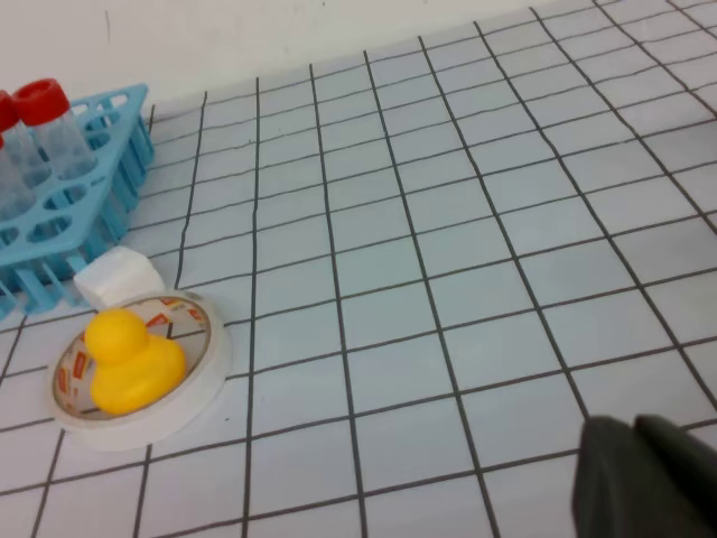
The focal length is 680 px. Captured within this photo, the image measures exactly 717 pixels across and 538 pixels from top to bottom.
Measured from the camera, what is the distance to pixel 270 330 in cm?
38.5

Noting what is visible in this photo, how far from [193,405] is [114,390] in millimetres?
39

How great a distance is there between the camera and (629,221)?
399 millimetres

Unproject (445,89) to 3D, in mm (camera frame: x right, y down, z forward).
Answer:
(80, -163, 558)

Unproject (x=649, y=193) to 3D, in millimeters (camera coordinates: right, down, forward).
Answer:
(182, -58, 414)

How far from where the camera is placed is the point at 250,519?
29.8 centimetres

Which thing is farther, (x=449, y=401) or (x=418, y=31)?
(x=418, y=31)

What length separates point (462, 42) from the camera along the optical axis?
61.4cm

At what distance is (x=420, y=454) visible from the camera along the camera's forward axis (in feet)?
1.007

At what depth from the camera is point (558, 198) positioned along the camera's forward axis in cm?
42.6

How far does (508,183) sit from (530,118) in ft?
0.268

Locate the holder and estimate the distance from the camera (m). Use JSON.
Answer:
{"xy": [78, 219], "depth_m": 0.413}

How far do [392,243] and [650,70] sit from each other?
0.858 feet

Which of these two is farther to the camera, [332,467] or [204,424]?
[204,424]

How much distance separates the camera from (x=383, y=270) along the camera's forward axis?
40.6 cm

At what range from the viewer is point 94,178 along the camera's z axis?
1.468 ft

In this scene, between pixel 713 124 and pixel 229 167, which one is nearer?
pixel 713 124

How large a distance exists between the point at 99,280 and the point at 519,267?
0.245 m
